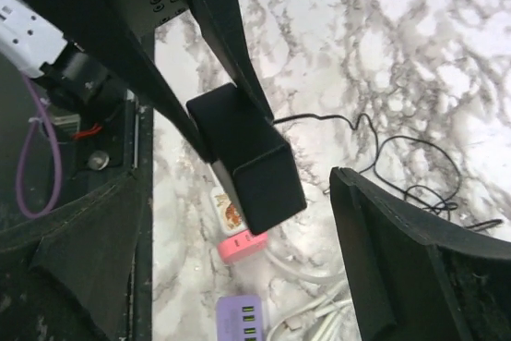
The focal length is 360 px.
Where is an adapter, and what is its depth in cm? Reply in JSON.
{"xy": [239, 316], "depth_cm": 40.2}
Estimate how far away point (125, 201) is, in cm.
12.3
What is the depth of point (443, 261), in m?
0.061
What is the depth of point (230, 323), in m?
0.400
